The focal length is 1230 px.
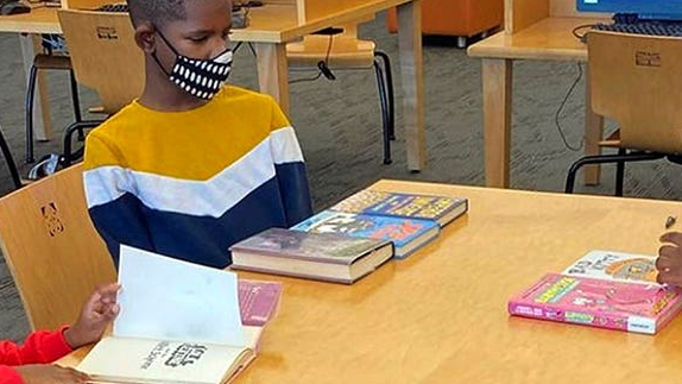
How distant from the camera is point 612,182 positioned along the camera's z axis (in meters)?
4.35

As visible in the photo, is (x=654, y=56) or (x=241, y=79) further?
(x=241, y=79)

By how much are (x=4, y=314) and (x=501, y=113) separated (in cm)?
149

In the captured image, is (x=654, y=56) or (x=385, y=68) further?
(x=385, y=68)

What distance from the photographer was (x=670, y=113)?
312 cm

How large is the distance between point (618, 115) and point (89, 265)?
1672 mm

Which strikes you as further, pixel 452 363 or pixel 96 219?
pixel 96 219

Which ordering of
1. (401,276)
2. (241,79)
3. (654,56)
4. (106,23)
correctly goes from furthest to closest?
(241,79)
(106,23)
(654,56)
(401,276)

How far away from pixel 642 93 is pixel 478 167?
4.90 feet

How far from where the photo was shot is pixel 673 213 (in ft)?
6.25

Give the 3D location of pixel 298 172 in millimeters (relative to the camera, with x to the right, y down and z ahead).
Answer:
(-74, -33, 2182)

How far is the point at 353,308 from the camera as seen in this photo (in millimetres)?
1579

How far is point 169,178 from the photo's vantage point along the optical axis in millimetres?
2022

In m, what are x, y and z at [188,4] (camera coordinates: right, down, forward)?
(-0.25, -0.31, 2.05)

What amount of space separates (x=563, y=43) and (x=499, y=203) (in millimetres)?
1527

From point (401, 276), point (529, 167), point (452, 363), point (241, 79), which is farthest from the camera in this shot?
point (241, 79)

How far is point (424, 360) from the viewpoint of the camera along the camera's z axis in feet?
4.59

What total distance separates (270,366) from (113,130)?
2.37ft

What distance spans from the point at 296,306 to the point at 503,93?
2.00 meters

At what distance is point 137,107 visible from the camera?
6.72 feet

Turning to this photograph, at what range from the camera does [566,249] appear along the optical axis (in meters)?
1.76

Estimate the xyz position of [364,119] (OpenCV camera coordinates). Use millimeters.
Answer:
(104, -319, 5436)

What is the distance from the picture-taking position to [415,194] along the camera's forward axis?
2.05 metres
